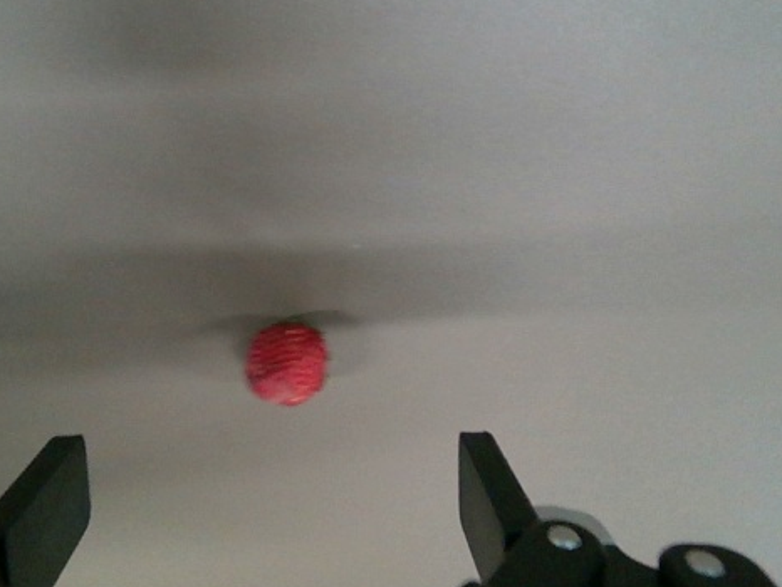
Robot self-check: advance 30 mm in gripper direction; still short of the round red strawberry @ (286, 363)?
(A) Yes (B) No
A
